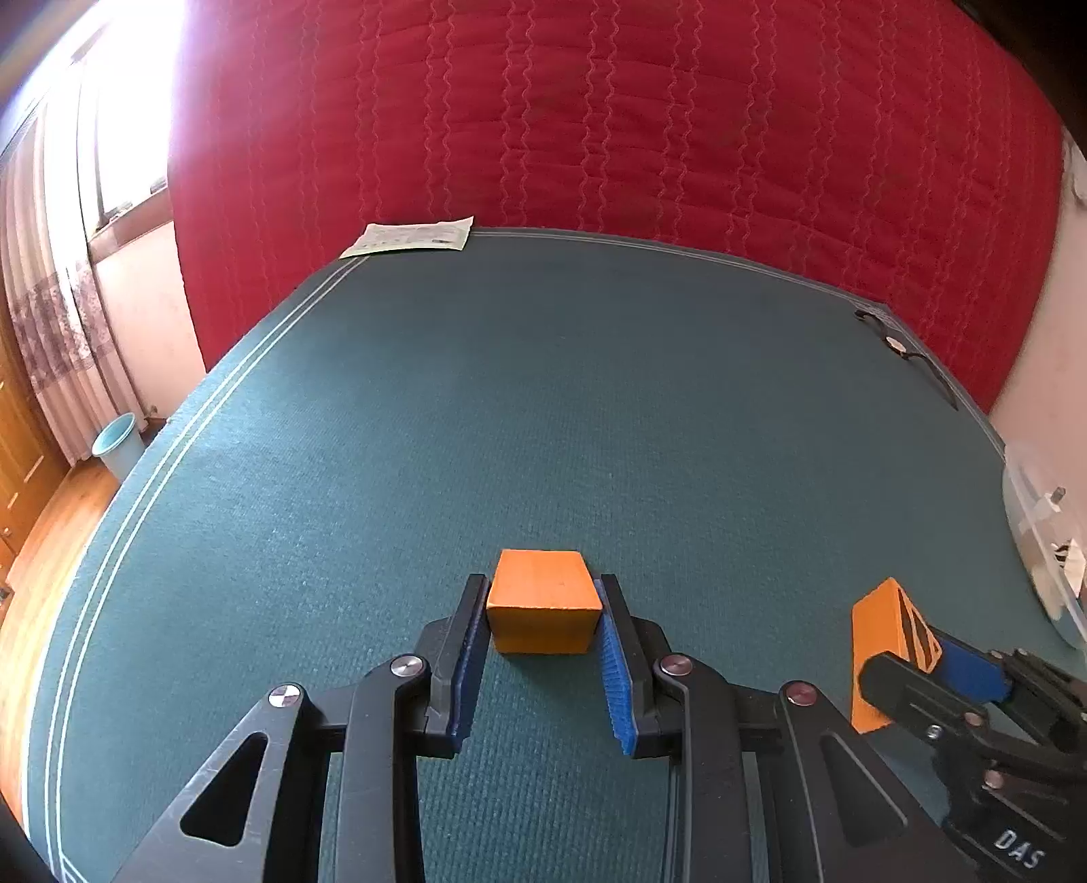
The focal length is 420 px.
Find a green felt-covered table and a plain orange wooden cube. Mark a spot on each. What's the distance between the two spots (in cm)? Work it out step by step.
Green felt-covered table: pixel (475, 407), depth ≈ 21.6 cm
Plain orange wooden cube: pixel (544, 602), depth ≈ 10.8 cm
Offset across the image ≈ 7.9 cm
Depth offset = 21.6 - 10.8 = 10.8 cm
Distance = √(offset across the image² + depth offset²) = √(7.9² + 10.8²) = 13.4 cm
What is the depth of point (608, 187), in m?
0.425
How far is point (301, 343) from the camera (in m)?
0.260
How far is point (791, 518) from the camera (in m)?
0.176
